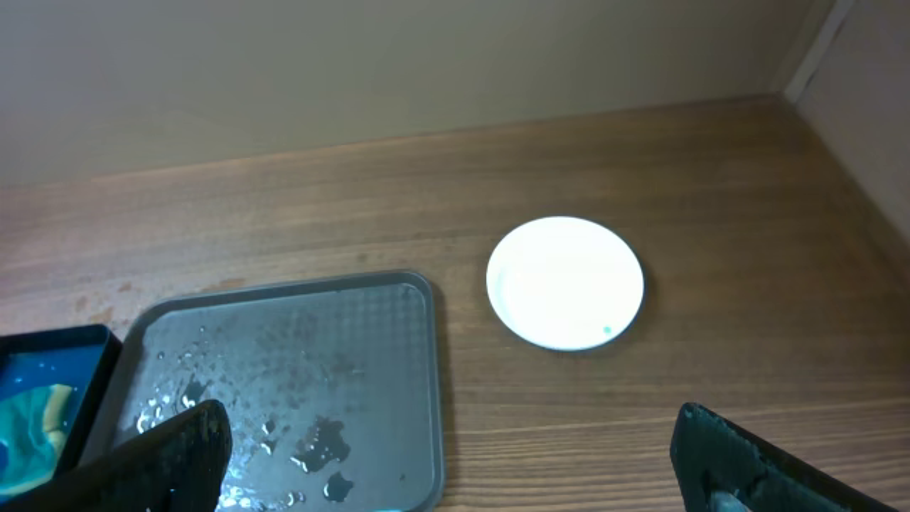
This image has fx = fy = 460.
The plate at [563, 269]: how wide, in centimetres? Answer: The plate at [563, 269]: about 18.8 centimetres.
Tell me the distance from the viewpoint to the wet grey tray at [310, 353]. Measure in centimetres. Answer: The camera is 56.7 centimetres from the wet grey tray at [310, 353].
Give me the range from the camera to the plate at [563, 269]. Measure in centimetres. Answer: 59.6 centimetres or so.
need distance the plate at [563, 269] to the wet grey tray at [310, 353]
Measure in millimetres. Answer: Estimated: 336 millimetres.
